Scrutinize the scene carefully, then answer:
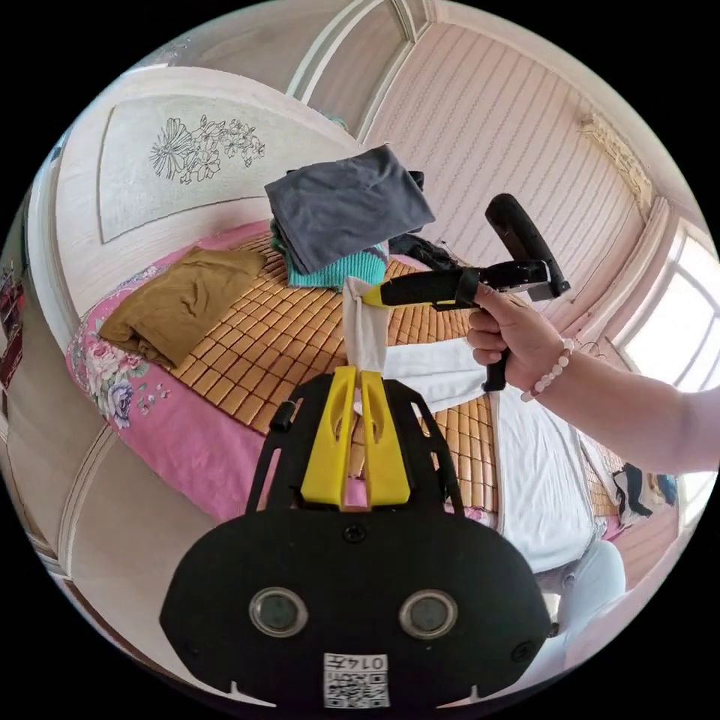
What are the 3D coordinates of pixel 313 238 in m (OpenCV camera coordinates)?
(-0.106, -0.280, 0.401)

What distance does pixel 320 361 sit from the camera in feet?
1.13

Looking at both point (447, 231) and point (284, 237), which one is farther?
point (447, 231)

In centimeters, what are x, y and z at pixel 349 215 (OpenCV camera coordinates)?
(-2.9, -33.5, 39.6)

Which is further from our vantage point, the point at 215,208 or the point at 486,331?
the point at 215,208

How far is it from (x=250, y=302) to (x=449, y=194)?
194.1cm

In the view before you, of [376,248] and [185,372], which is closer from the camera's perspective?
[185,372]

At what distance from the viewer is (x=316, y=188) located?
1.185 ft

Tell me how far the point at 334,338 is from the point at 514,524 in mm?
473

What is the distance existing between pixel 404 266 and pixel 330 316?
0.60 meters

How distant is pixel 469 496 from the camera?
0.27m

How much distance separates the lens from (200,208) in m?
0.40

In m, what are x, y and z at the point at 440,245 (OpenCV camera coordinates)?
(0.721, -1.119, 1.678)

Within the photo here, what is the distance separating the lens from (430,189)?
1.37m

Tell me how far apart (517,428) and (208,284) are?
74.4cm

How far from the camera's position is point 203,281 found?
336 millimetres

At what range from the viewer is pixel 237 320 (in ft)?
1.09

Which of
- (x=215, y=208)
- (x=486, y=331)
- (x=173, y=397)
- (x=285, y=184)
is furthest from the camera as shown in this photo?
(x=215, y=208)

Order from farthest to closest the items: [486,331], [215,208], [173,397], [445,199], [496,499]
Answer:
[445,199]
[215,208]
[496,499]
[173,397]
[486,331]

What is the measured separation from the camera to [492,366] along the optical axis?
19.4 cm

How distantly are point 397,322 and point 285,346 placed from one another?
0.920 feet

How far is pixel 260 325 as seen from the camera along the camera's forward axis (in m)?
0.35

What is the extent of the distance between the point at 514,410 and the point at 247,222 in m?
1.08
